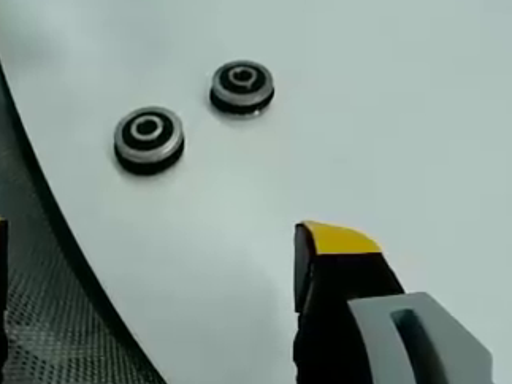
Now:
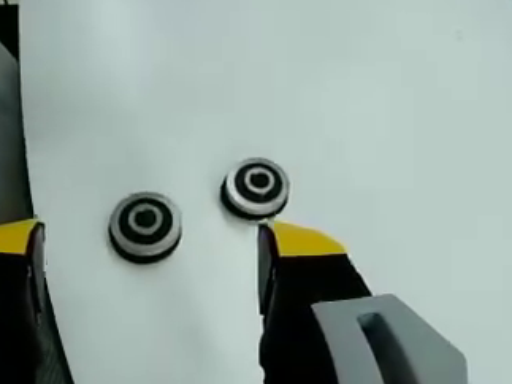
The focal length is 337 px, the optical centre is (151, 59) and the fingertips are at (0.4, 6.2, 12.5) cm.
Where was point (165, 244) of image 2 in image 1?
[170, 148]
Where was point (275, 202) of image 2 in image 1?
[261, 91]
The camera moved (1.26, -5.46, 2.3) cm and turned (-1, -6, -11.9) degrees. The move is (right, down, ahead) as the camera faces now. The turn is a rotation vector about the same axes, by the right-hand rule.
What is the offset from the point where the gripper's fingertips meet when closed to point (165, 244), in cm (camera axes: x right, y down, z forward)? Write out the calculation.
In image 1: (170, 148)
Lens distortion: too large to triangulate
Depth ≈ 16.7 cm
Right of the camera ≈ 0.8 cm
Down from the camera ≈ 10.3 cm
From the fingertips = (right, down, depth) - fingertips = (0.8, 10.3, 16.7) - (0.4, 6.2, 12.5) = (0.4, 4.1, 4.2) cm
Between the fingers? no
